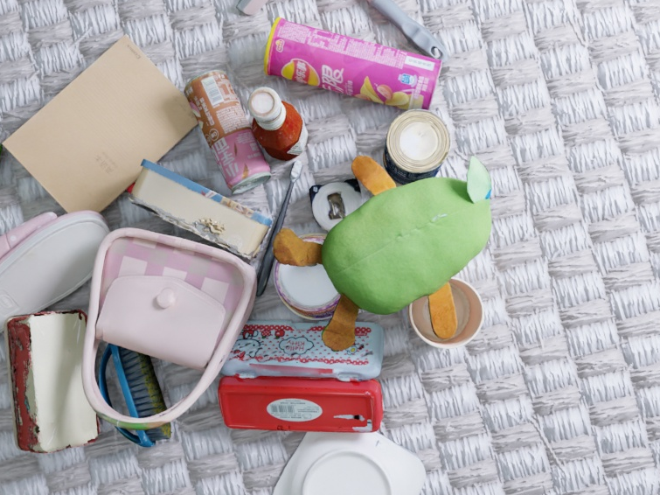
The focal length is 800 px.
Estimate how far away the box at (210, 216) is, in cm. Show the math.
Opposite edges: (135, 180), (263, 241)
Physical size: about 17.3 cm
Size in the image = sqrt((263 - 135)^2 + (241 - 180)^2) = 142 px
Distance from the camera = focal length * physical size / size in the image = 800 * 17.3 / 142 = 97.5 cm
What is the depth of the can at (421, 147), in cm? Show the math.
Opposite edges: (413, 109), (413, 181)
Physical size: about 8.7 cm
Size in the image = 181 - 109 = 72 px
Distance from the camera = focal length * physical size / size in the image = 800 * 8.7 / 72 = 96.7 cm
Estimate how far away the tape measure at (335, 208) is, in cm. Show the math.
Opposite edges: (313, 215), (357, 181)
Physical size: about 7.0 cm
Size in the image = sqrt((357 - 313)^2 + (215 - 181)^2) = 56 px
Distance from the camera = focal length * physical size / size in the image = 800 * 7.0 / 56 = 100.0 cm
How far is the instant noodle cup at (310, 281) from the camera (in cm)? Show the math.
Opposite edges: (309, 234), (309, 320)
Physical size: about 10.3 cm
Size in the image = 320 - 234 = 86 px
Distance from the camera = focal length * physical size / size in the image = 800 * 10.3 / 86 = 95.8 cm
